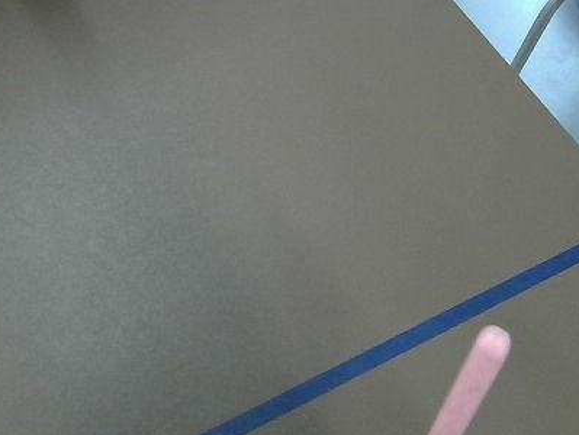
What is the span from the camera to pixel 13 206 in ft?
1.347

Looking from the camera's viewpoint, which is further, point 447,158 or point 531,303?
point 447,158

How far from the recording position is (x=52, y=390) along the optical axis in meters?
0.354

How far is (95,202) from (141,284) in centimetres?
6.4

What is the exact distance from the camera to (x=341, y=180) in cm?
41.6

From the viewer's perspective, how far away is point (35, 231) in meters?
0.402

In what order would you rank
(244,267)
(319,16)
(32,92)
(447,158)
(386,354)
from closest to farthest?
1. (386,354)
2. (244,267)
3. (447,158)
4. (32,92)
5. (319,16)

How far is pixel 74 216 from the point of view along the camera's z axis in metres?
0.406

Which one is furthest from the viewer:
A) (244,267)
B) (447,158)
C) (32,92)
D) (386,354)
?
(32,92)

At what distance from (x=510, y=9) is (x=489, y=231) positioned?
4.919 feet

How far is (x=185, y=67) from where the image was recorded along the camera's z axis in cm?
46.5

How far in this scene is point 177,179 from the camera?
419mm

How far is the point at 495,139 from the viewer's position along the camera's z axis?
430mm

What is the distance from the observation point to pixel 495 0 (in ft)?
5.674

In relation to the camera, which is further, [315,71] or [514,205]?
[315,71]

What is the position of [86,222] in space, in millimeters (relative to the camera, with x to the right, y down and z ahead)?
(-120, 3, 404)

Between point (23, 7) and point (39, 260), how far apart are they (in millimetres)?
210

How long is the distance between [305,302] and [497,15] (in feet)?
5.046

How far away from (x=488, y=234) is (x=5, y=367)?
27.8cm

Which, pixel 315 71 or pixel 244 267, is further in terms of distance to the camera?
pixel 315 71

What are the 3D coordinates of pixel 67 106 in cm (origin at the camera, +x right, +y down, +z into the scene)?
(-14.5, -7.3, 44.9)

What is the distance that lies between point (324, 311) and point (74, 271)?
14.3 centimetres

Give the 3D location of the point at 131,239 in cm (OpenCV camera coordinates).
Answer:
(-9.2, 1.3, 39.7)
